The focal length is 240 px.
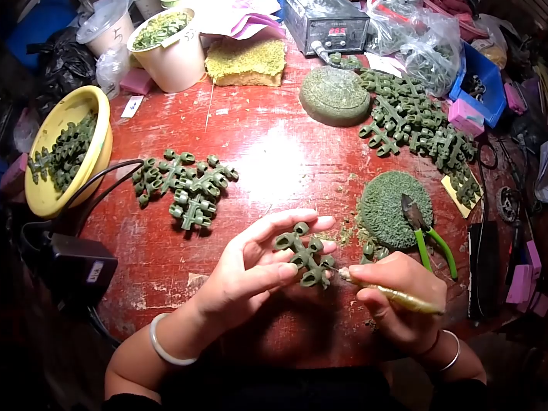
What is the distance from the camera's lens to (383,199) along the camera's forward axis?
0.28m

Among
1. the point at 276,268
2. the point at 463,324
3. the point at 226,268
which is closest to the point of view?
the point at 276,268

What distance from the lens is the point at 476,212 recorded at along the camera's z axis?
0.958ft

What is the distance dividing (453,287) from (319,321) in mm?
218

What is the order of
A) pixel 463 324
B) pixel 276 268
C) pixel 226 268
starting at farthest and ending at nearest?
pixel 463 324 > pixel 226 268 > pixel 276 268

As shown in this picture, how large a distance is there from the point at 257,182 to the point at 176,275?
0.557 feet

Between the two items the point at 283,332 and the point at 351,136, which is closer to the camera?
the point at 283,332

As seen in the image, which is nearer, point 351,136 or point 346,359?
point 346,359

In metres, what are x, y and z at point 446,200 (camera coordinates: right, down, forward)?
(0.270, -0.008, 0.300)

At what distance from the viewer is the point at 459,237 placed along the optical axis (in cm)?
28.5

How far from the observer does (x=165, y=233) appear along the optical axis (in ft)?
1.00

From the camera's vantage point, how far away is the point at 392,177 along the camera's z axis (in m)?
0.29

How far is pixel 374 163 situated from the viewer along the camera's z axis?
1.038ft

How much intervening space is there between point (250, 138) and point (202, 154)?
2.89 inches

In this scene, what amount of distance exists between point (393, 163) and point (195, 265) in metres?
0.32

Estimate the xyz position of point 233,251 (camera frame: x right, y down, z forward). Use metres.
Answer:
(-0.039, 0.043, 0.218)

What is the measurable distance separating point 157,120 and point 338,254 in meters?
0.35

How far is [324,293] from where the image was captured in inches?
11.11

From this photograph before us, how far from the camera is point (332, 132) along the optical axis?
330 mm

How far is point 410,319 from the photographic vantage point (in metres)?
0.16

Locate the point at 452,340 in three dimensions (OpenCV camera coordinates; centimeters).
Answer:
(23.1, 18.1, 20.8)

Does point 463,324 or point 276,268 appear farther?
point 463,324

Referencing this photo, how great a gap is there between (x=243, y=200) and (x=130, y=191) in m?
0.18
